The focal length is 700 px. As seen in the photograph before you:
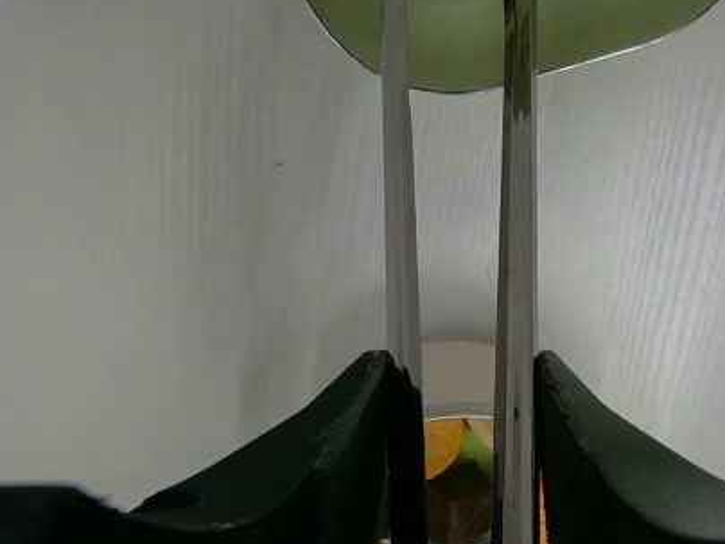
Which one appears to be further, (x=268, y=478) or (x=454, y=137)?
(x=454, y=137)

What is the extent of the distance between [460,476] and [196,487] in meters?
0.204

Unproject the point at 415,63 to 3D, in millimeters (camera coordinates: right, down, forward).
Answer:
(17, -67, 226)

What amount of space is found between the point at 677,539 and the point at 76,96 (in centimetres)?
25.5

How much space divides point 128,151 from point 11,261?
64mm

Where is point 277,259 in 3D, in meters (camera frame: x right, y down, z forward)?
(-0.031, -0.005, 0.273)

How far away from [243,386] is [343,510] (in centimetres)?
20.1

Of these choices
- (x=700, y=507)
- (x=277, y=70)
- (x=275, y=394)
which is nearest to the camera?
(x=700, y=507)

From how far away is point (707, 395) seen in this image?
0.911 feet

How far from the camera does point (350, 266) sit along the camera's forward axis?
0.890 ft

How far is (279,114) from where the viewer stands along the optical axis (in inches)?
10.03

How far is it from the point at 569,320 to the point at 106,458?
0.201 metres

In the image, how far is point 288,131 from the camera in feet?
0.841

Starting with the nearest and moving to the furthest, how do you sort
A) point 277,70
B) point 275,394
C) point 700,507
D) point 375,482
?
point 700,507 < point 375,482 < point 277,70 < point 275,394

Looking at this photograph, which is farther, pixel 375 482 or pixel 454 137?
pixel 454 137

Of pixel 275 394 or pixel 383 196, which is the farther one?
pixel 275 394

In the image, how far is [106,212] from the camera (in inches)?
10.71

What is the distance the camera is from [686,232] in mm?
256

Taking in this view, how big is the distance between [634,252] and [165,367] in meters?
0.191

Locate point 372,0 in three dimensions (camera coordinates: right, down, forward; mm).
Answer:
(4, -86, 225)

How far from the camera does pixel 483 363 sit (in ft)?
0.849

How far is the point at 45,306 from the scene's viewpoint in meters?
0.286

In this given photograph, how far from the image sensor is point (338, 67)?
0.248m
